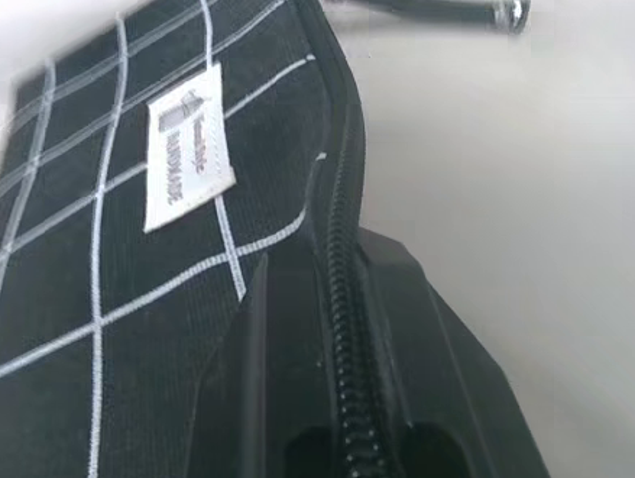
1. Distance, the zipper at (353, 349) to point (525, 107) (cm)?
The actual distance between the zipper at (353, 349) and point (525, 107) is close to 9.6cm.
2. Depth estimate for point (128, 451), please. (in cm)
The distance between the lens and point (128, 451) is 10.9cm.
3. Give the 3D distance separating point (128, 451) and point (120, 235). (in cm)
Point (120, 235) lies at a distance from point (128, 451) of about 5.6cm.
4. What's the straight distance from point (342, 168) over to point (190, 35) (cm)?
distance from point (342, 168) to point (190, 35) is roughly 11.4cm
